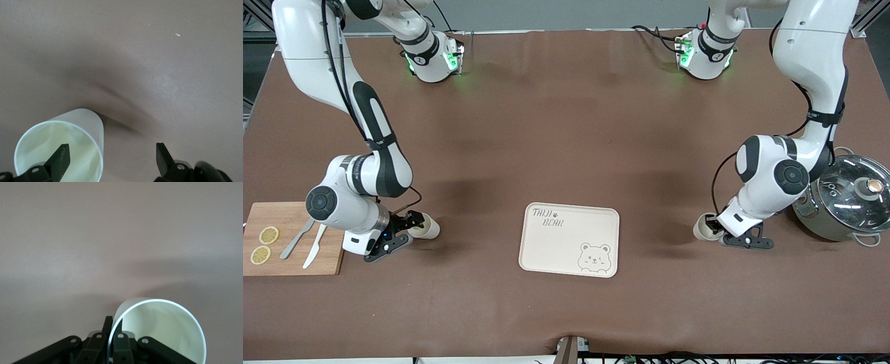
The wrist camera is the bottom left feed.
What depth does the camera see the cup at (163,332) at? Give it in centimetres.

18.7

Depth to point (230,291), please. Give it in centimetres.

25.7

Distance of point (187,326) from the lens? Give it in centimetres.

15.0

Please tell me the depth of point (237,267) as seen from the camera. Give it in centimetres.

25.5

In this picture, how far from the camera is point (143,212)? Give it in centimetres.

24.9

